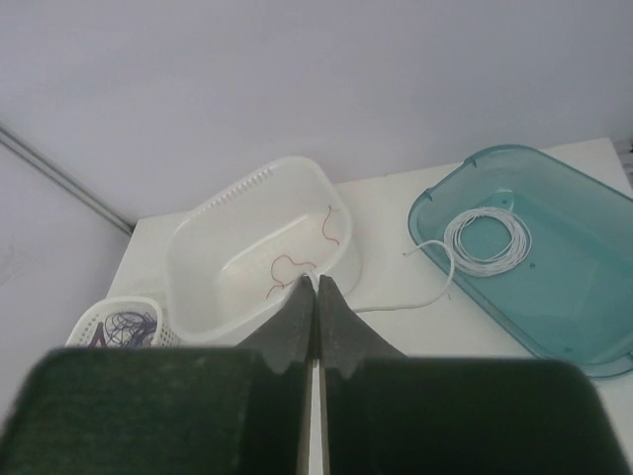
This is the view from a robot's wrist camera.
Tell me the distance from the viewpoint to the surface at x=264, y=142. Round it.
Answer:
77 cm
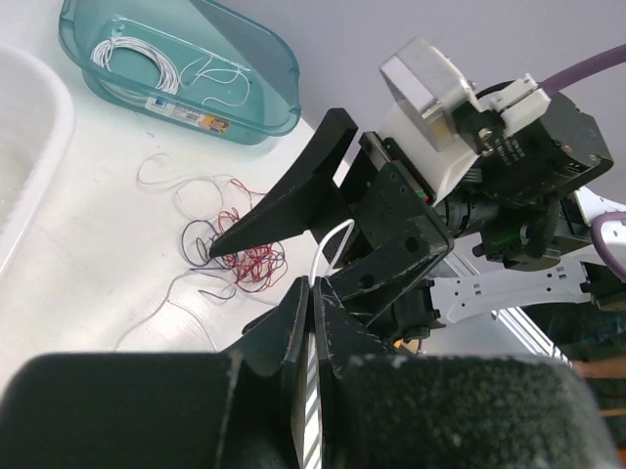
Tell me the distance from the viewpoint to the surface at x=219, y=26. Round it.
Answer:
70 cm
